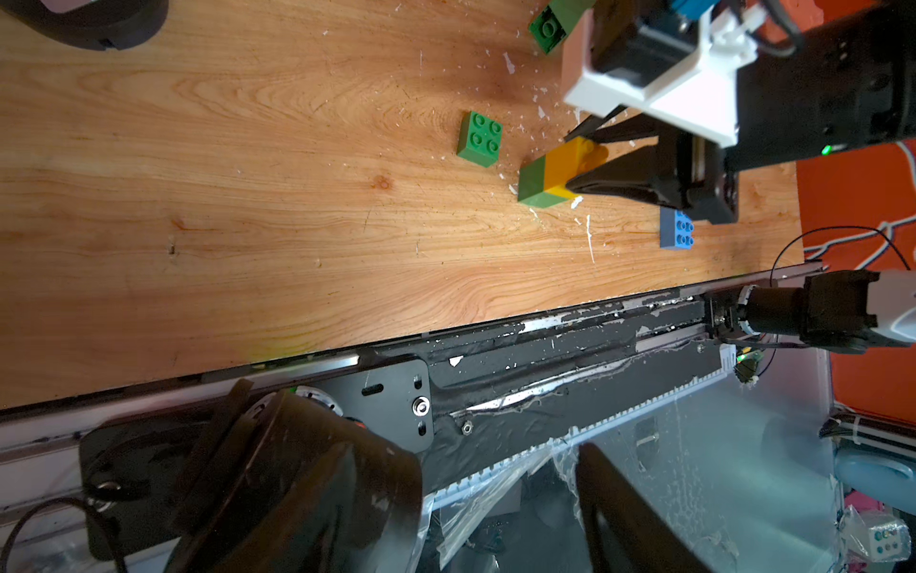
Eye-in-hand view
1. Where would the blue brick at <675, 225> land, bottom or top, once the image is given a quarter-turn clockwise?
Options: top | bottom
bottom
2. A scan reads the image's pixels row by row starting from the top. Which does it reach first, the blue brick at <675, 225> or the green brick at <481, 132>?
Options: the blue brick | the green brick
the green brick
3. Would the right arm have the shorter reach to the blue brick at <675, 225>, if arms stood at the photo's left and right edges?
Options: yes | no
yes
